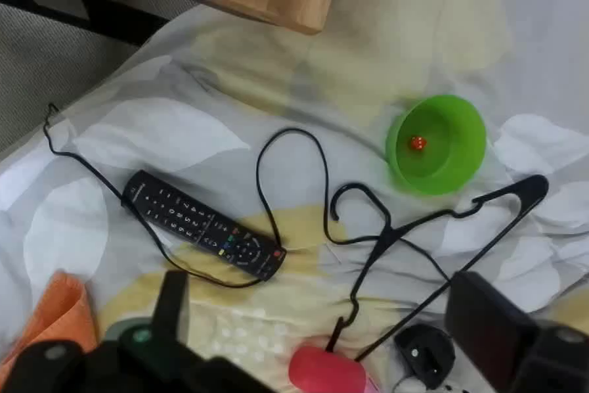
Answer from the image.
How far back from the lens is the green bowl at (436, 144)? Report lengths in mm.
617 millimetres

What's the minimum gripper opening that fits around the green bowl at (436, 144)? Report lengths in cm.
12.3 centimetres

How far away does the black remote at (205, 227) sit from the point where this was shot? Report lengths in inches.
22.7 inches

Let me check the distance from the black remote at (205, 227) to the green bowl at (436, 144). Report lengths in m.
0.316 metres

